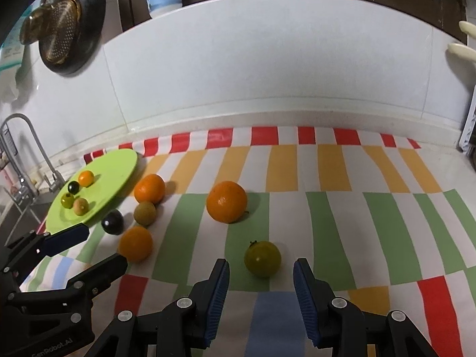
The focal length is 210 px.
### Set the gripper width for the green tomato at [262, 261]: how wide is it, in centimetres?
2.8 centimetres

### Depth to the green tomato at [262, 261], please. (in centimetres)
14.7 centimetres

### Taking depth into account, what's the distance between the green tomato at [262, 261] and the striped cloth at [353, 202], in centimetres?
12.3 centimetres

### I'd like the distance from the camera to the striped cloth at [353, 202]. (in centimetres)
20.6 centimetres

